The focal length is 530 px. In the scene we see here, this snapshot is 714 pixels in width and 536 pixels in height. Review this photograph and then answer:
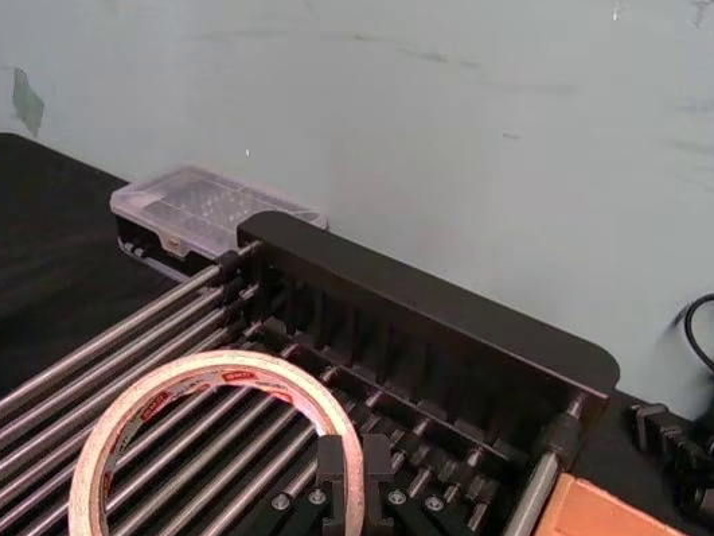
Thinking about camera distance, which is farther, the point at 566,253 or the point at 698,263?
the point at 566,253

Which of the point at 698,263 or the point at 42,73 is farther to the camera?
the point at 42,73

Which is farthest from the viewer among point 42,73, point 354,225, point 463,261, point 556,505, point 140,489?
point 42,73

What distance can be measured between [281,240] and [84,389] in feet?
0.424

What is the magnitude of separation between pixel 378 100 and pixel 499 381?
7.58 inches

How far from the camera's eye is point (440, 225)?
1.185ft

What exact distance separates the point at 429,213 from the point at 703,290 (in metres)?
0.162

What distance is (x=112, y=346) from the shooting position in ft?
0.819

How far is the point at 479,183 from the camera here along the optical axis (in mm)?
330

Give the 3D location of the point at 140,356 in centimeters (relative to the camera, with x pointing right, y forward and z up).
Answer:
(-11.6, 27.6, -4.7)

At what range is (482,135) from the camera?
0.315 meters

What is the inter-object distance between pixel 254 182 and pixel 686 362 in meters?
0.334

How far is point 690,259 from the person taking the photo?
0.921 feet

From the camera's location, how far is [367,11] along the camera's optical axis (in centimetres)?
32.1

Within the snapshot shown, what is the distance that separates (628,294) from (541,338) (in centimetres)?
9.5

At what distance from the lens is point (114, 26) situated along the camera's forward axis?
46.2 cm

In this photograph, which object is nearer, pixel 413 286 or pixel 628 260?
pixel 413 286

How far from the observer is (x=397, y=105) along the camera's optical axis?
338 mm

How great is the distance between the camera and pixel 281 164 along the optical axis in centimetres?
42.1

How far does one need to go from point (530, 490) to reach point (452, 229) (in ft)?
0.641

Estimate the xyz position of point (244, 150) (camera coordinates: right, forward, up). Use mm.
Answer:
(-93, 437, 97)

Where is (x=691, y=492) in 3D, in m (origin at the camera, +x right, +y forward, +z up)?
(0.166, 0.264, -0.111)

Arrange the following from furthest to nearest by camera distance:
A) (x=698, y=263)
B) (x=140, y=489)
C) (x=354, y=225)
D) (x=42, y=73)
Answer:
(x=42, y=73), (x=354, y=225), (x=698, y=263), (x=140, y=489)
